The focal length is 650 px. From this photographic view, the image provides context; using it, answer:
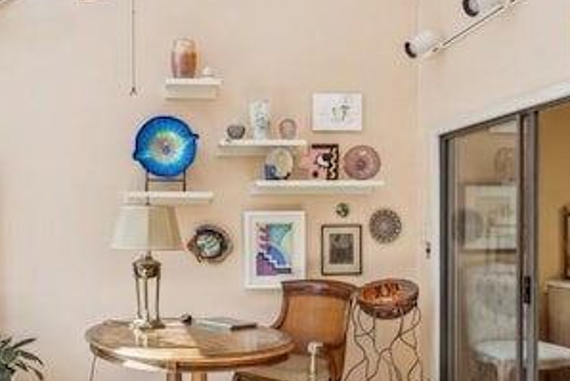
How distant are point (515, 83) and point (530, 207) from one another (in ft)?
2.37

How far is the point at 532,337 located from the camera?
3.86 m

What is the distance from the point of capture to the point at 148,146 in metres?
4.69

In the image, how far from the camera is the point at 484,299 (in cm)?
443

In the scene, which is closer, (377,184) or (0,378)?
(0,378)

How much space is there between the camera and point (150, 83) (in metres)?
4.84

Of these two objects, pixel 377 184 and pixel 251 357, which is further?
pixel 377 184

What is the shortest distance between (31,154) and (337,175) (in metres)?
2.29

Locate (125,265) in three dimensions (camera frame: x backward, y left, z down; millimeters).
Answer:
(-4764, 1199, 558)

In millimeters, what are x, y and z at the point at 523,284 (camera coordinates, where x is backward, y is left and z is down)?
(-3902, -1337, 540)

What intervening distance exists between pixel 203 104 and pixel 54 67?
1.13 meters

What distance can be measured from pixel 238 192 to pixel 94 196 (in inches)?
42.2

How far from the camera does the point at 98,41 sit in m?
4.79

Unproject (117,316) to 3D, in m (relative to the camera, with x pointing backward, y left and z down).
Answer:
(-4.72, 1.25, 0.94)

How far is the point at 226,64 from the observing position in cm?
497

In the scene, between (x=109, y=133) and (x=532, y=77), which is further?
(x=109, y=133)

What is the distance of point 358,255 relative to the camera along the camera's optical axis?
510cm

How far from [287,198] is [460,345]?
162 cm

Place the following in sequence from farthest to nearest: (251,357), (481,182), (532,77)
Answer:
1. (481,182)
2. (532,77)
3. (251,357)

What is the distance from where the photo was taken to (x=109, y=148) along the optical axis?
15.6 ft

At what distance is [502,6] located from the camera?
13.2 feet

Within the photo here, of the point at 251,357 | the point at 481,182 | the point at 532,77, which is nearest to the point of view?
the point at 251,357

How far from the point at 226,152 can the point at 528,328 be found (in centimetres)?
233
